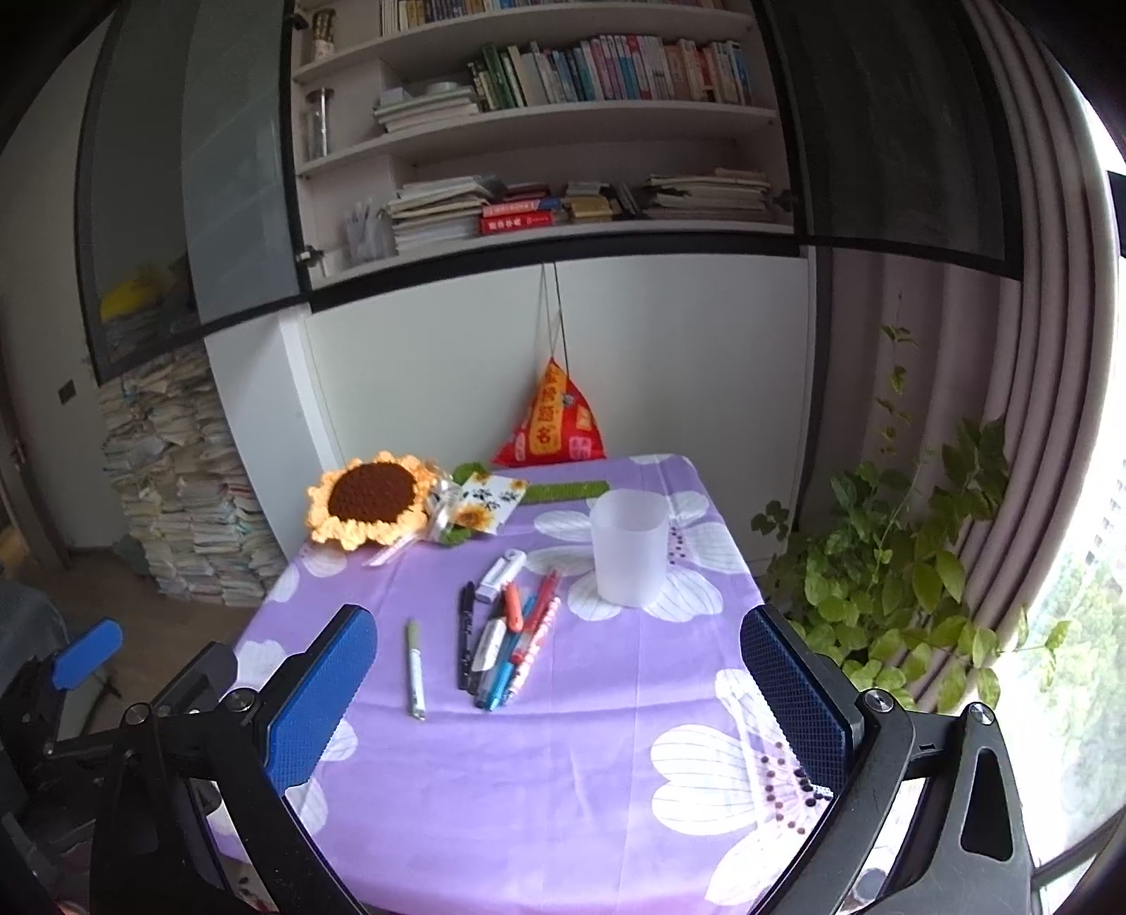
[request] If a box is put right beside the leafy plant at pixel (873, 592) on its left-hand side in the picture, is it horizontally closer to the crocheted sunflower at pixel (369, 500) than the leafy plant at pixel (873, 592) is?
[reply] yes
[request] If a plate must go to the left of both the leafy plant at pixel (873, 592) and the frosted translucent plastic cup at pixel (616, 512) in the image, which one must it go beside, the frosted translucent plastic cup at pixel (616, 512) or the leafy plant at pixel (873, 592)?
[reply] the frosted translucent plastic cup
